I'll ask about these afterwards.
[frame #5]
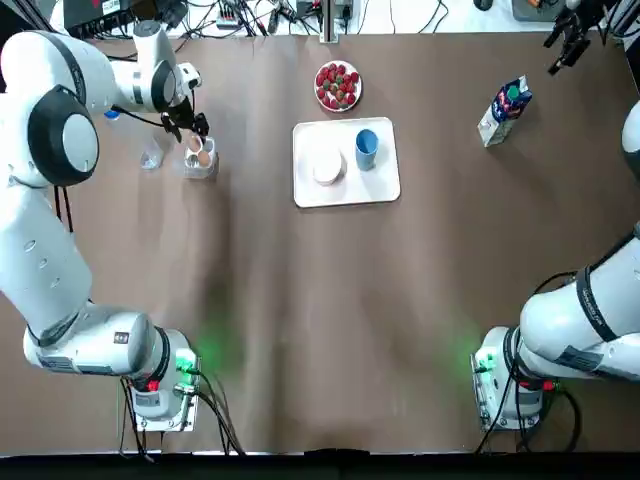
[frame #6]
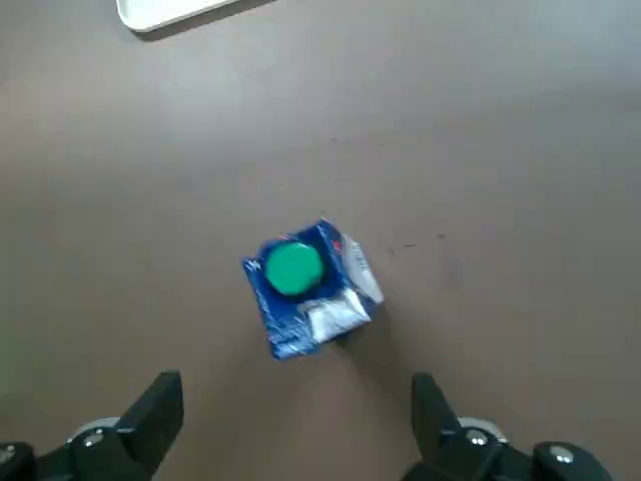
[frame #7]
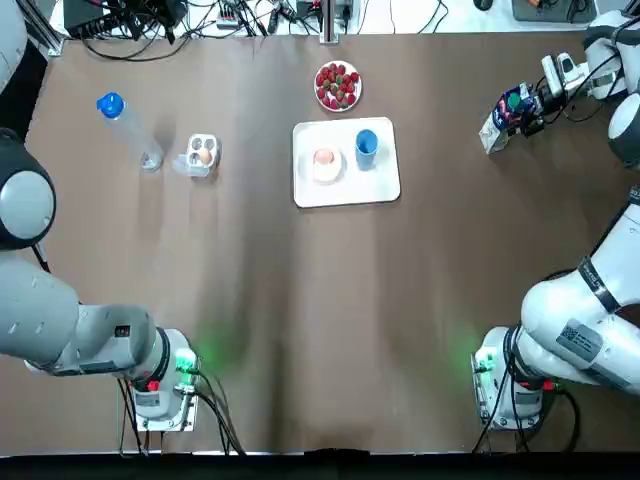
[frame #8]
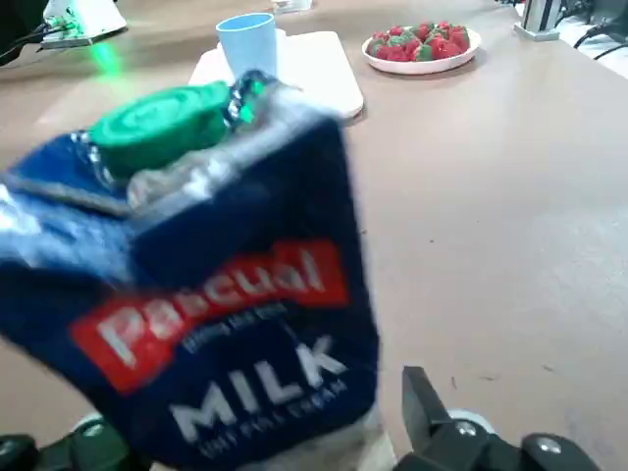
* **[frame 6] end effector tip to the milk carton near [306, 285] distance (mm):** 90
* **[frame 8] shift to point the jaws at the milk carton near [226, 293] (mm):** 9 to the left, 52 up
